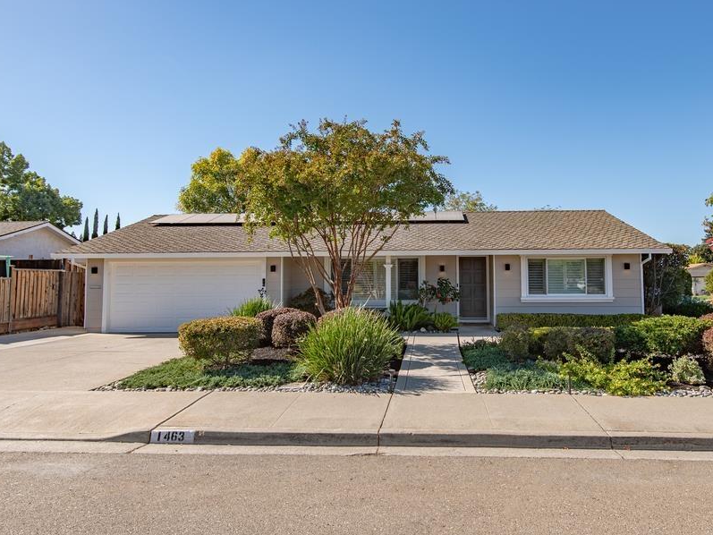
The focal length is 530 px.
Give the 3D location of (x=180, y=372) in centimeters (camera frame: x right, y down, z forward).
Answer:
(-293, 178, 960)

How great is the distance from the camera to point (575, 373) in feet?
27.9

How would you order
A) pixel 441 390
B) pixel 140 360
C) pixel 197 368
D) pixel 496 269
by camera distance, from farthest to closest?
pixel 496 269, pixel 140 360, pixel 197 368, pixel 441 390

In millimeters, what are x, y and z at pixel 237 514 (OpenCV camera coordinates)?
(-890, 1909, 4348)

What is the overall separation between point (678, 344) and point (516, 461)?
5.71m

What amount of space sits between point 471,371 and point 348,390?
2515 mm

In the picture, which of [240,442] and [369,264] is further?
[369,264]

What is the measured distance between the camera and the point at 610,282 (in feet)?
51.3

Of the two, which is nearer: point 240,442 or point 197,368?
point 240,442

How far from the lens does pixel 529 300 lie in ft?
52.5

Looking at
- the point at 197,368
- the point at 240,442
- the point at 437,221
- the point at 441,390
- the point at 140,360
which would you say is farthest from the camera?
the point at 437,221

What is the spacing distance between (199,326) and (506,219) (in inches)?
521

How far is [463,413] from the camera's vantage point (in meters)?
6.84

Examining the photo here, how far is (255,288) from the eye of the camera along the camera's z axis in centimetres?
1724

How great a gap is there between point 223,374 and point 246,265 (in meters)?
8.26

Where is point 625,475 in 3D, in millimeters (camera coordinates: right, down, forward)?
(2582, 1988, 4901)

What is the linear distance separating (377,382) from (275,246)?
9.07 m

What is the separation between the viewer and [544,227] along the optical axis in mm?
17979

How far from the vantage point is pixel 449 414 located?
22.4 ft

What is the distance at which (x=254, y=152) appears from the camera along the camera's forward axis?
470 inches

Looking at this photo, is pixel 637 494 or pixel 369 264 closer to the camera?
pixel 637 494

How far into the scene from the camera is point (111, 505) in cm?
464

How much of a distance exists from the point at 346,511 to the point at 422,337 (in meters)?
10.1
